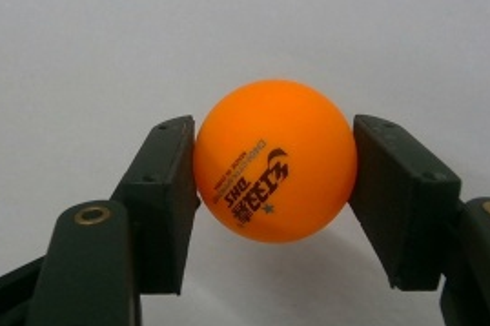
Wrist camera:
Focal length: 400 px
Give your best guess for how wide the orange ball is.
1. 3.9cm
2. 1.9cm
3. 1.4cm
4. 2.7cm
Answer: 1.
